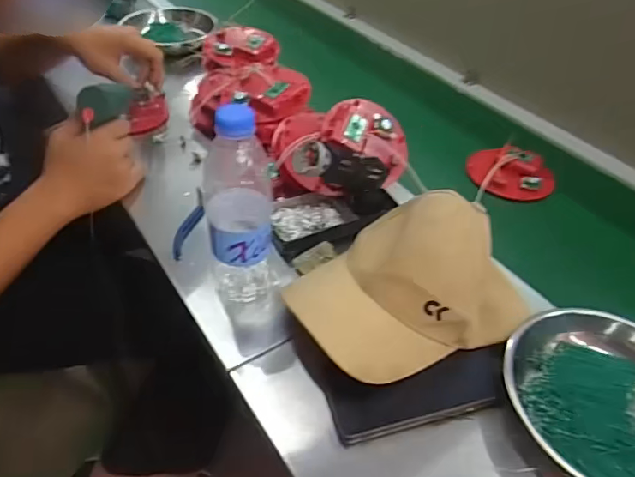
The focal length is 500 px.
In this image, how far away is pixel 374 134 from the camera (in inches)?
25.49

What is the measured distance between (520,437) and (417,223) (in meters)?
0.212

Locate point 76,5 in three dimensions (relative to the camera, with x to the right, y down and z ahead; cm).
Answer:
(-44.7, -43.2, 92.9)

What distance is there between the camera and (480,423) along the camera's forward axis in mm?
440

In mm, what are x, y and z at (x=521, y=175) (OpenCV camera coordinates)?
(287, -89, 703)

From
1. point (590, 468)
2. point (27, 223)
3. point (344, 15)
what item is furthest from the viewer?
point (344, 15)

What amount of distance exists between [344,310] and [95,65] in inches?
21.74

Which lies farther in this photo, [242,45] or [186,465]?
[186,465]

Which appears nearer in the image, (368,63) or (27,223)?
(27,223)

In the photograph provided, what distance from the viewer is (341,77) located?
1.016 meters

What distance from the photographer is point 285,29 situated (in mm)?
1111

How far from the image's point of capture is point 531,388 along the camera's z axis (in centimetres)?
46.5

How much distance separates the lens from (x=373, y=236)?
52.4cm

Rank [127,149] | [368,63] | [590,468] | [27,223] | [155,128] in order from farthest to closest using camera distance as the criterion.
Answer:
[368,63] > [155,128] > [127,149] > [27,223] > [590,468]

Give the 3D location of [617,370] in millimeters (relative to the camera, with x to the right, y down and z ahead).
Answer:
(285, 125, 475)

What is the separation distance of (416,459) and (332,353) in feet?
0.416

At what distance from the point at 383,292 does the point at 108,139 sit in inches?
15.07

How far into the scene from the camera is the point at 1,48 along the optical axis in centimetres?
80.6

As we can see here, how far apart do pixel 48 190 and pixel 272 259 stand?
0.275 meters

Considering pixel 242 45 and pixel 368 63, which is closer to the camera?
pixel 242 45

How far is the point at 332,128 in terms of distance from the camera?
24.90 inches

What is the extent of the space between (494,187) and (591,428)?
0.343 m
